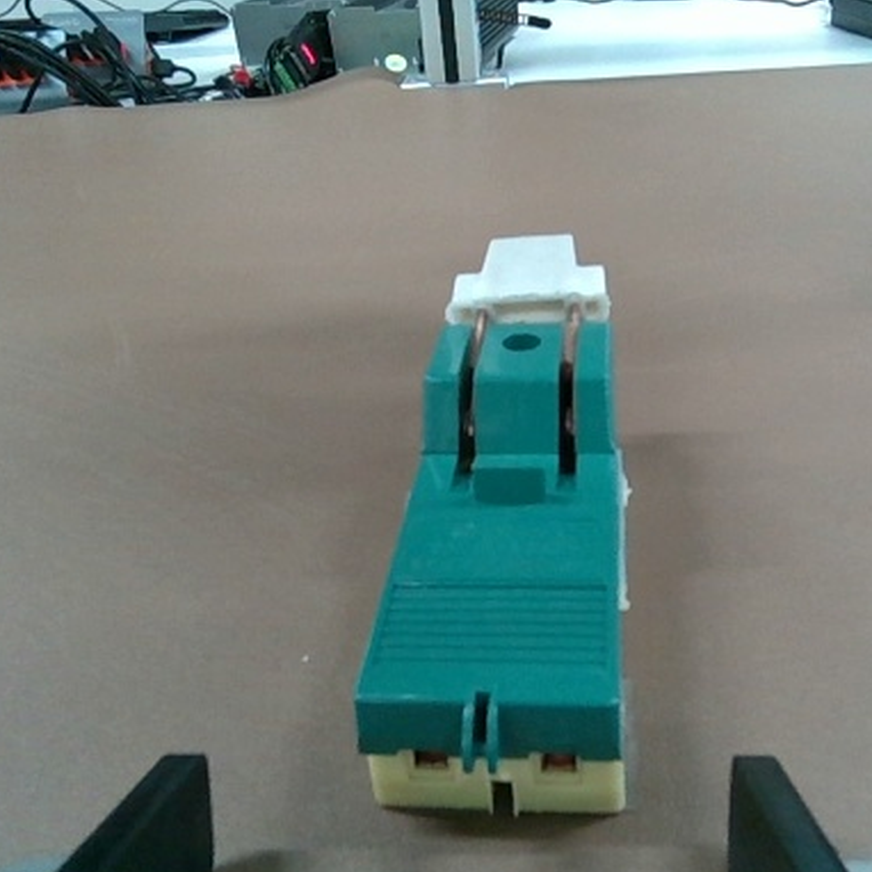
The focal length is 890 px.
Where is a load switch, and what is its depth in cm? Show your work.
Position in the image: (507, 578)
Opposite edges: (402, 523), (623, 525)
Size in the image = √((623 - 402)² + (525 - 523)²) = 221 px
True size ≈ 4.3 cm
Depth = focal length · true size / size in the image = 890 · 4.3 / 221 = 17.3 cm
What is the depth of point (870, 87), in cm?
59.4
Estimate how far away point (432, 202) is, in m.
0.44
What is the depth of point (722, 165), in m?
0.47
